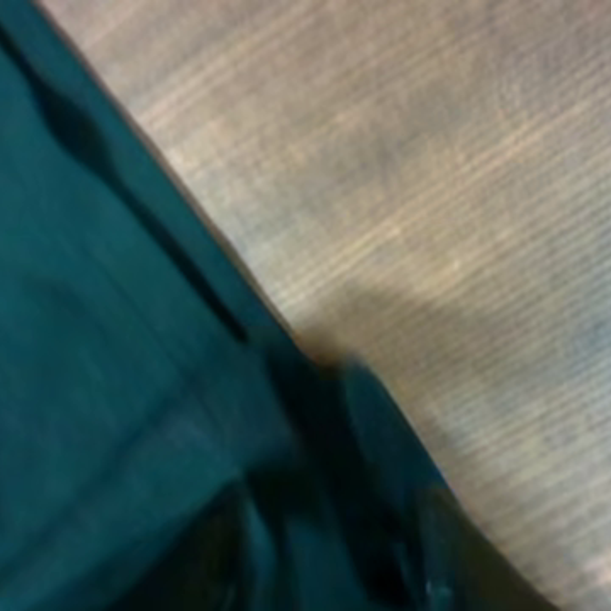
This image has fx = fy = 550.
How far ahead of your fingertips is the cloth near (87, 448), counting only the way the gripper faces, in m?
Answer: That'd be 0.033 meters.
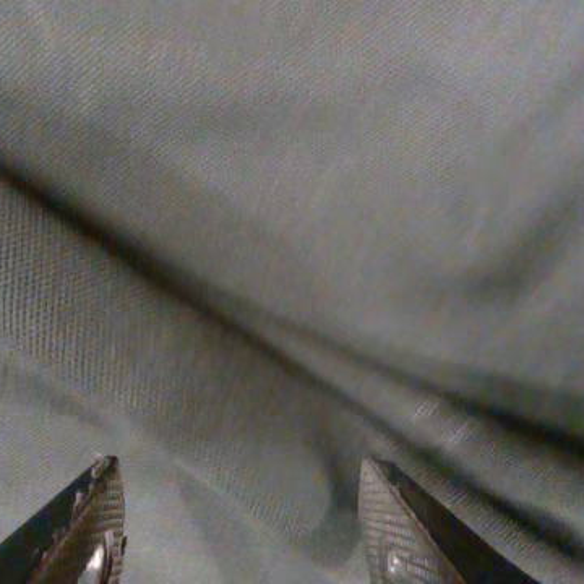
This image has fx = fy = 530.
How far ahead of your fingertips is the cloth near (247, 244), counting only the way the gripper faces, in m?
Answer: That'd be 0.032 meters.
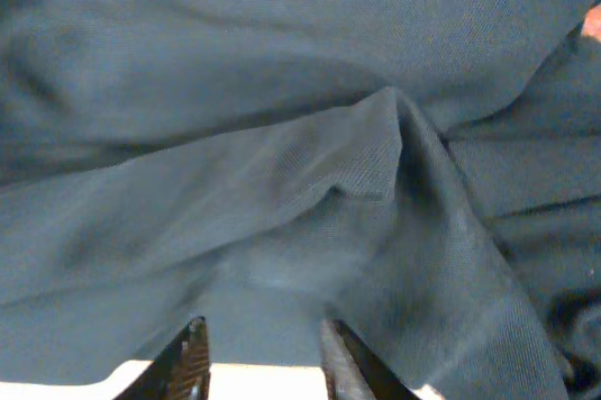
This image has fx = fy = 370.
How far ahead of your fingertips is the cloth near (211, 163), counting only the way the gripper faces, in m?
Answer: That'd be 0.068 meters.
